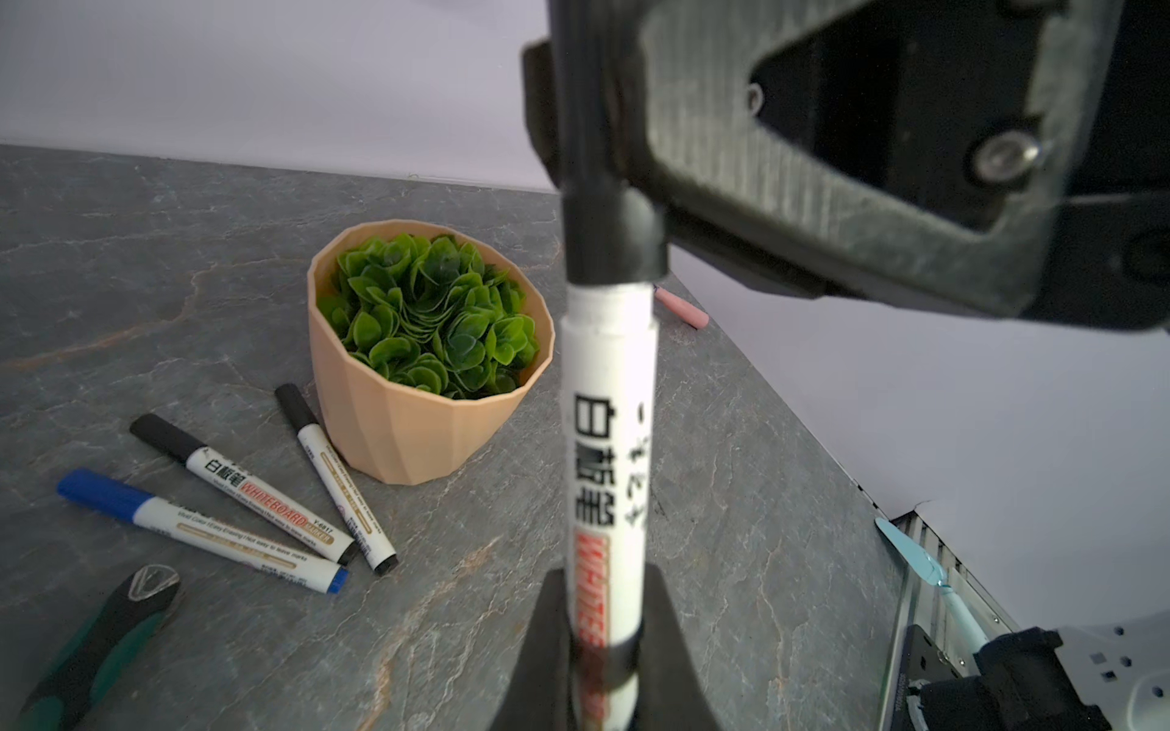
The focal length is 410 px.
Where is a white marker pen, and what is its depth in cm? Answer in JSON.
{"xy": [298, 521], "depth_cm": 23.5}
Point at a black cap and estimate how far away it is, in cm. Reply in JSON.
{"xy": [152, 427], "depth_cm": 23.0}
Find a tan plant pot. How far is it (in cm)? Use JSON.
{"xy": [404, 435], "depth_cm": 22.0}
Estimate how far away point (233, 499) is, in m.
0.238
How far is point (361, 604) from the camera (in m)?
0.237
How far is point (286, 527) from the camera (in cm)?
23.4
